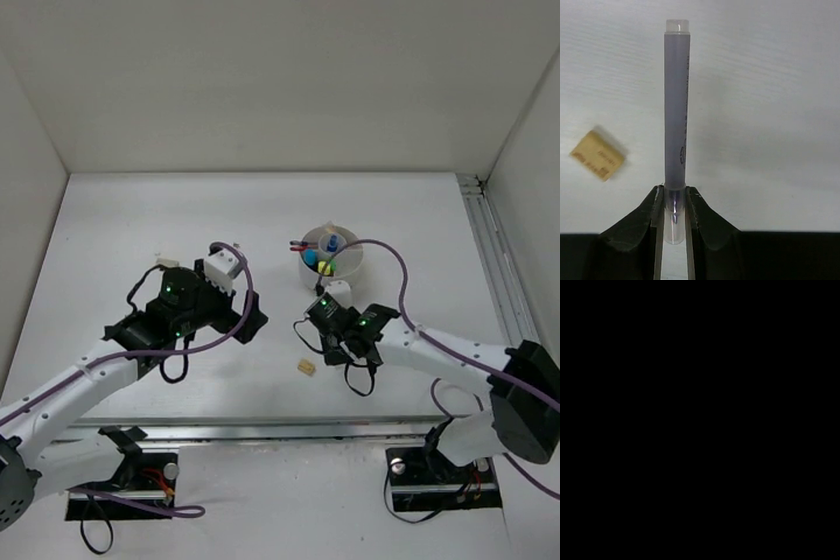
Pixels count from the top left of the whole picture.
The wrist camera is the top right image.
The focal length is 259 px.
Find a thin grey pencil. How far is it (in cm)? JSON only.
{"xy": [676, 98], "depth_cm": 12.2}
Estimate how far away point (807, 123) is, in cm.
18.4
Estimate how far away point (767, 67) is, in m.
0.170
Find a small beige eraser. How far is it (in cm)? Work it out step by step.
Location: (598, 155)
Edge pixels: (580, 141), (616, 170)
Apparent span = sqrt((616 - 580)^2 + (170 - 141)^2) = 46 px
True span ≈ 3.2 cm
Depth = focal length * true span / apparent span = 259 * 3.2 / 46 = 18.0 cm
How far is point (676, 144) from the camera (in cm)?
13.2
